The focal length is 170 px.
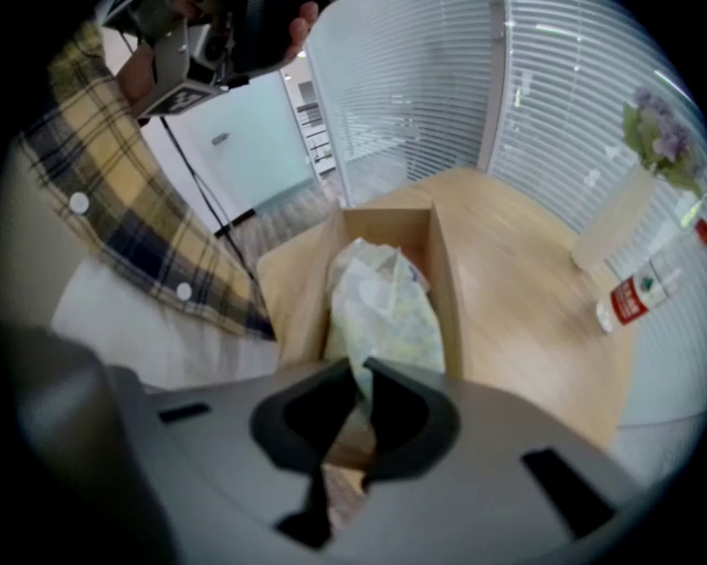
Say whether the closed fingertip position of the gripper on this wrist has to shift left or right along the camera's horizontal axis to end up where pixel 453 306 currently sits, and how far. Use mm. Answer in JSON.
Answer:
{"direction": "right", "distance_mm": 75}

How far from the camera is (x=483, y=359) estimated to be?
149mm

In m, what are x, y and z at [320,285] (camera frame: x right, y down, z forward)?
(-0.029, 0.005, 0.138)

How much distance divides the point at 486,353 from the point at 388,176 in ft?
3.02

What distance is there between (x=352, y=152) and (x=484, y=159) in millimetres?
854

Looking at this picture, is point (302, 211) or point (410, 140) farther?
point (302, 211)

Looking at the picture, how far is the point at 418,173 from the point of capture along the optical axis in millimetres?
626

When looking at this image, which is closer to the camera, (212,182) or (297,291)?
(297,291)

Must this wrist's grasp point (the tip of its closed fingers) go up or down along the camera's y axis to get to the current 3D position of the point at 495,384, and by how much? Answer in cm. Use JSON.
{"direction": "down", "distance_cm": 6.2}

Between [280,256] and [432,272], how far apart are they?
0.24 metres

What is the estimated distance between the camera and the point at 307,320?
0.394 feet

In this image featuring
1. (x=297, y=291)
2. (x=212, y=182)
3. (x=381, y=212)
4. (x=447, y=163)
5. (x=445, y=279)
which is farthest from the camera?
(x=212, y=182)

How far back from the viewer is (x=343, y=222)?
21.1 centimetres

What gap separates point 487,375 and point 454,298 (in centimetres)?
12.5

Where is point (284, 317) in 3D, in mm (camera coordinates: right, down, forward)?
(-97, 51, 212)

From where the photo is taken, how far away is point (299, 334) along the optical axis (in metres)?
0.11

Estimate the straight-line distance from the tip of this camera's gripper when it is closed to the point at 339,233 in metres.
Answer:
0.14

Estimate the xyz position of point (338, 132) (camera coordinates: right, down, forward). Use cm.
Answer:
(-11.5, -97.4, 89.3)

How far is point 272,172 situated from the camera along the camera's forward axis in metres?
1.73

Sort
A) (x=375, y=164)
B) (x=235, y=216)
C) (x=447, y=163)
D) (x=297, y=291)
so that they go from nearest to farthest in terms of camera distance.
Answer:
(x=297, y=291) → (x=447, y=163) → (x=375, y=164) → (x=235, y=216)

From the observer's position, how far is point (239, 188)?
163.8 cm

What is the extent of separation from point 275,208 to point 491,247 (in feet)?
7.46

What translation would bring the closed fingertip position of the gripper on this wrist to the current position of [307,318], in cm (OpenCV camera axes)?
(-2.9, -2.4, 1.5)

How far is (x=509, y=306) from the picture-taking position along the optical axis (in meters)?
0.17

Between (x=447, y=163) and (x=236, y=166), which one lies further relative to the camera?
(x=236, y=166)

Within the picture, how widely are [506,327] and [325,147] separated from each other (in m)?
2.72

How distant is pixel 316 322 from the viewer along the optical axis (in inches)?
5.07
